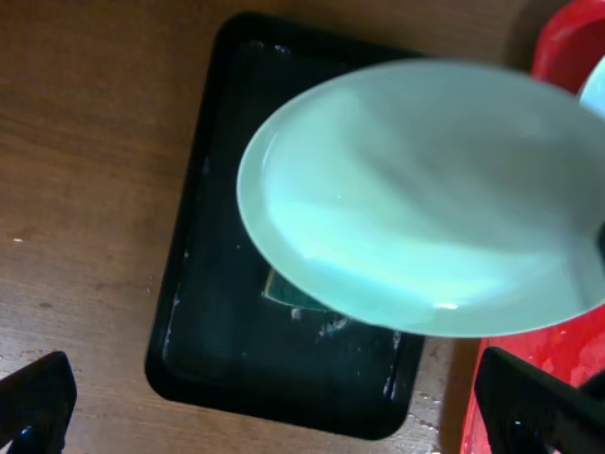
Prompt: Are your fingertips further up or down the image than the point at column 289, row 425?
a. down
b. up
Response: b

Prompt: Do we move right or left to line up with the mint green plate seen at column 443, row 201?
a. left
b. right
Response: b

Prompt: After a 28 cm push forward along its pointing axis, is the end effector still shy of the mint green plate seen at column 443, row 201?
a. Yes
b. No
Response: b

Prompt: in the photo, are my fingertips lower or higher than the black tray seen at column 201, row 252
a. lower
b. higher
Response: a

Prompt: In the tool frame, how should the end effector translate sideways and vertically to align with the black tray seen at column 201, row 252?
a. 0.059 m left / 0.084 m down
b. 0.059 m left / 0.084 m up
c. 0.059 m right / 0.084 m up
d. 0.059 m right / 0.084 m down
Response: a

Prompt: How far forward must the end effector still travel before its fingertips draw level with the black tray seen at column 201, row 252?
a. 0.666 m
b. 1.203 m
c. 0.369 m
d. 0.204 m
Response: d

